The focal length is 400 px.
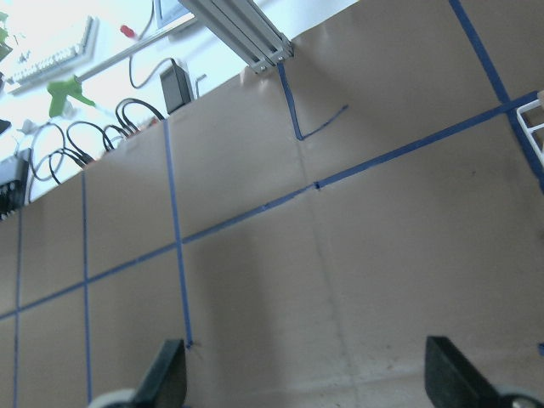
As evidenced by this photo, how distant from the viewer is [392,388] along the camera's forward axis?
0.424m

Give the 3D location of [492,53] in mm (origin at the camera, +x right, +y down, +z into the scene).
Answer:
(247, -171, 445)

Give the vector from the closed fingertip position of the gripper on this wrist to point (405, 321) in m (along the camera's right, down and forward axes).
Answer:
(0.132, 0.071, 0.271)

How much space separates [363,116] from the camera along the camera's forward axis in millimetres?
512

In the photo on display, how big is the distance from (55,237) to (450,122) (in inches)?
30.50

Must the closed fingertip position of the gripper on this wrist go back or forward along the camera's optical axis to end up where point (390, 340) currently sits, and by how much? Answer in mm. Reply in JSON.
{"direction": "forward", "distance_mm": 275}

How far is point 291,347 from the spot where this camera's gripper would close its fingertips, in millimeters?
355

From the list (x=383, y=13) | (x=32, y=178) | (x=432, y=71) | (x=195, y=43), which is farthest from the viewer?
(x=32, y=178)

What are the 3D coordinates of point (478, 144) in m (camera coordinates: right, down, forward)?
(0.224, -0.066, 0.432)

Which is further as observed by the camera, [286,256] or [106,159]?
[106,159]

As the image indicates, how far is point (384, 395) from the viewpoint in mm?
426

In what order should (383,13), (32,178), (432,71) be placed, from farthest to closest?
(32,178), (383,13), (432,71)

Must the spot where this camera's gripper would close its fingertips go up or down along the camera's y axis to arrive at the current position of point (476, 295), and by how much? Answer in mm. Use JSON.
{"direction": "down", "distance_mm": 35}

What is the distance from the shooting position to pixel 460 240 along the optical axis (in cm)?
42.0

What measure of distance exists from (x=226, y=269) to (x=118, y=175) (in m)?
0.331

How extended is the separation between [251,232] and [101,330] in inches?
13.58

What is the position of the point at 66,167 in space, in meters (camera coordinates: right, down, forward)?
(-0.514, -0.092, 0.980)

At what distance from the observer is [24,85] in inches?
47.77

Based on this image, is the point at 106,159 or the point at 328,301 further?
the point at 106,159

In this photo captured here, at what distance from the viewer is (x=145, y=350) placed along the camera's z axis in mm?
623

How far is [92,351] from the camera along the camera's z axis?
69.0cm

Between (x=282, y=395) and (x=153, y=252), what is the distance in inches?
12.47

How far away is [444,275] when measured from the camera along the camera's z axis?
0.421m

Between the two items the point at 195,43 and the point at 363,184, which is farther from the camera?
the point at 195,43

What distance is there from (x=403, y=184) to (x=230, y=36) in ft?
0.987

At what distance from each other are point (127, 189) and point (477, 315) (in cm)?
60.2

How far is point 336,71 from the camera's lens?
54.9 centimetres
